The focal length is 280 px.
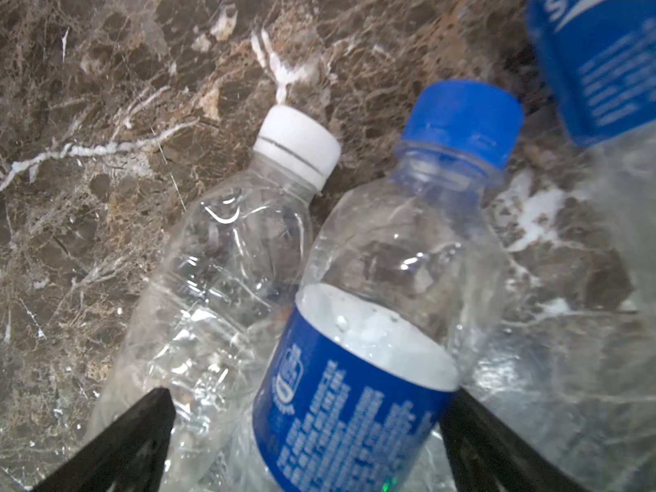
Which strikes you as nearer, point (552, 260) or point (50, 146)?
point (552, 260)

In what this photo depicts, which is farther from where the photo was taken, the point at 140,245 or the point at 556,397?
the point at 140,245

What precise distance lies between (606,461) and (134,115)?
0.259 m

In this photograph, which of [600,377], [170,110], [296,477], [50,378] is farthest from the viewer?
[50,378]

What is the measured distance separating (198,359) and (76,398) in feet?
0.340

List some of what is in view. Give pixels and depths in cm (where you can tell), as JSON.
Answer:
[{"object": "blue-capped bottle", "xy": [402, 256]}, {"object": "white cap", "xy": [297, 146], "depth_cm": 11.3}]

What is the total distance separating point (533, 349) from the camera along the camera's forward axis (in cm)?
11.5

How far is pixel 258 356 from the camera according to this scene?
13.5 centimetres

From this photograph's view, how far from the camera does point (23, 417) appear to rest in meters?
0.179

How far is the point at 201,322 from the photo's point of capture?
0.142 metres

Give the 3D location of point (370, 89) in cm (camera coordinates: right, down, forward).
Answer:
(1.8, -6.3, 12.0)

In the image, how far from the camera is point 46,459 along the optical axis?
0.177 metres

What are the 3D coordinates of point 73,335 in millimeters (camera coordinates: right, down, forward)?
(-165, 54, 165)

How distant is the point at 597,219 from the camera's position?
10.8 cm

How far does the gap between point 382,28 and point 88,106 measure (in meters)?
0.168

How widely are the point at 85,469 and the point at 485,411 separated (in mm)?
102

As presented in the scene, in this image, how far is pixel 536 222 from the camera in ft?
0.366

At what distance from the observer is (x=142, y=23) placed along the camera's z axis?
140 millimetres
